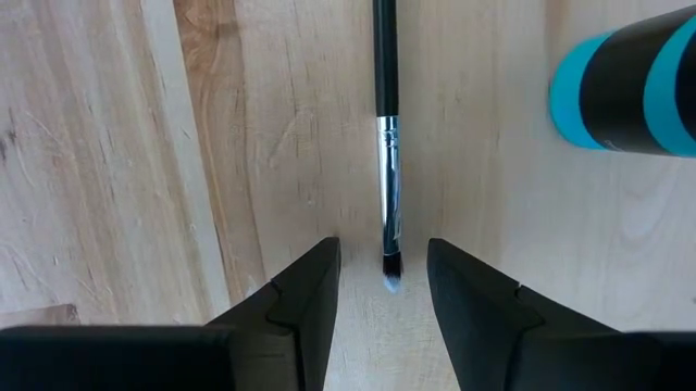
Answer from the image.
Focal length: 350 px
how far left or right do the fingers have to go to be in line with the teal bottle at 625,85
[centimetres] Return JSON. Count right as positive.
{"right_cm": 5.4}
